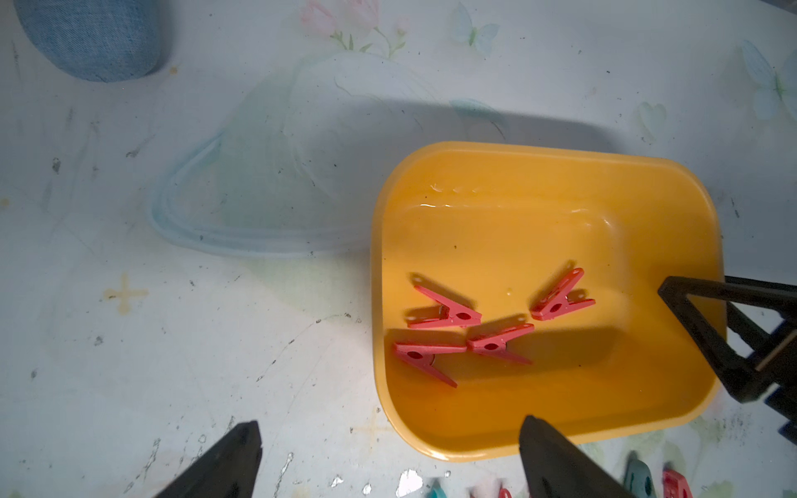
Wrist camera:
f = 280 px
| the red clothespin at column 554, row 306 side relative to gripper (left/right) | right |
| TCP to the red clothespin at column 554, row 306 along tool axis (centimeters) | 13.1 |
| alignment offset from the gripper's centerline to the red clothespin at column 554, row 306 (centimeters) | right 13.8 / down 4.6 |
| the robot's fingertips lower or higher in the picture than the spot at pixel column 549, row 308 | lower |
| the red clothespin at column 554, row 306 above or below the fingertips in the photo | above |
